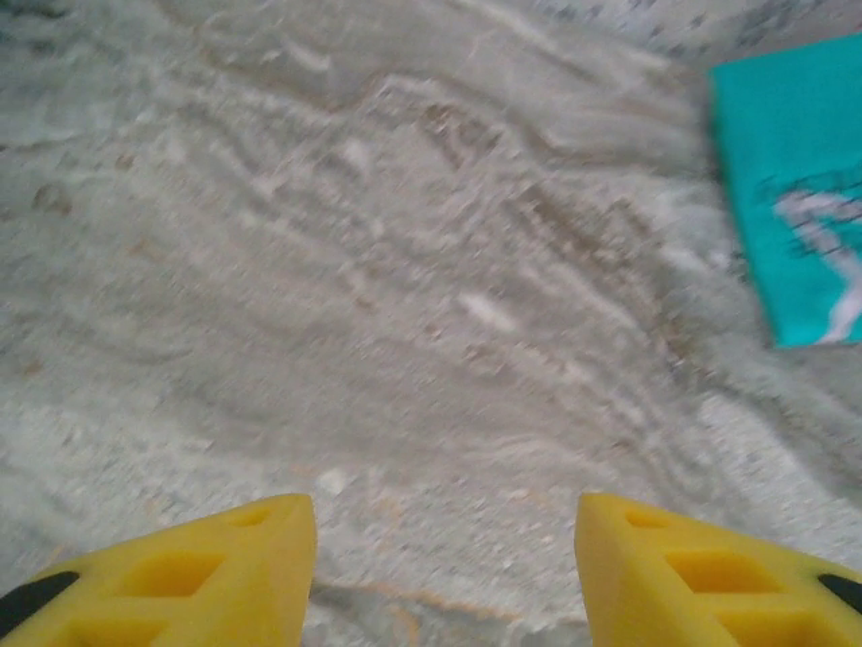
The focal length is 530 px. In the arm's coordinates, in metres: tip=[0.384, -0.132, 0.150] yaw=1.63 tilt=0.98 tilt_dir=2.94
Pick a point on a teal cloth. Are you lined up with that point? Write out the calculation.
Teal cloth: at (788, 107)
Spot straight below the gripper: (325, 564)
Offset right in the picture ≈ 0.281 m
Offset up in the picture ≈ 0.292 m
Picture right, in the arm's axes = (cos(yaw), sin(yaw)) = (cos(1.63), sin(1.63)) = (-0.059, 0.998)
Picture up, in the arm's axes = (-sin(yaw), cos(yaw)) = (-0.998, -0.059)
Move = offset right * picture right + offset up * picture up = 0.281 * (-0.059, 0.998) + 0.292 * (-0.998, -0.059) = (-0.308, 0.263) m
Target = tip + move = (0.384, -0.132) + (-0.308, 0.263) = (0.076, 0.131) m
Distance to move = sqrt((-0.308)^2 + 0.263^2) = 0.405 m
Lined up (within 0.02 m)? 0.405 >= 0.02, so no
